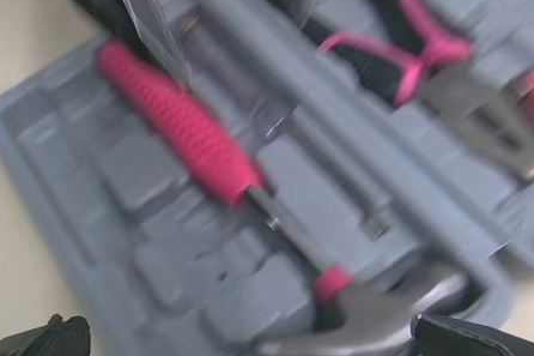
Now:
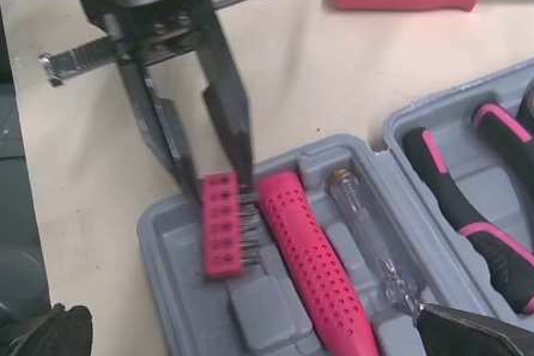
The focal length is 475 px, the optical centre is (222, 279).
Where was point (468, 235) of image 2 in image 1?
[329, 48]
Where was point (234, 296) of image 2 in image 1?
[103, 167]
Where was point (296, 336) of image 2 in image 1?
[175, 188]
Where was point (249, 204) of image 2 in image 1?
[101, 76]
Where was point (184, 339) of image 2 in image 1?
[56, 222]
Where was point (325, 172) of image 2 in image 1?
[174, 29]
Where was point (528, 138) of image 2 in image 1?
out of view
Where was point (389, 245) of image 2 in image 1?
[253, 79]
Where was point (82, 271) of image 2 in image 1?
out of view
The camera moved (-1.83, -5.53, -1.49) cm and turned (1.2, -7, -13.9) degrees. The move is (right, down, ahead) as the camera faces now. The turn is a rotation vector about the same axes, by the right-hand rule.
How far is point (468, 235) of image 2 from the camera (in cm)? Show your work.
In image 1: (329, 48)
Lens distortion: small
With the camera's turn undone = (329, 48) rotated by (-1.2, 7, 13.9) degrees = (444, 91)
Parallax in y = 91 - 235 = -144 px
Pixels from centre = 91 - 279 = -188 px
Depth = (focal length * move down - pixels from centre * move ahead) / parallax = (475 * (-5.53) - (-188) * (-1.49)) / (-144) = (-2626.75 - 280.12) / (-144) = -2906.87 / (-144) = 20.2 cm
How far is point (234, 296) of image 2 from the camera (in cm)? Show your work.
In image 1: (103, 167)
Lens distortion: small
With the camera's turn undone = (103, 167) rotated by (-1.2, 7, 13.9) degrees = (191, 162)
Parallax in y = 162 - 296 = -134 px
Pixels from centre = 162 - 279 = -117 px
Depth = (focal length * move down - pixels from centre * move ahead) / parallax = (475 * (-5.53) - (-117) * (-1.49)) / (-134) = (-2626.75 - 174.33) / (-134) = -2801.08 / (-134) = 20.9 cm
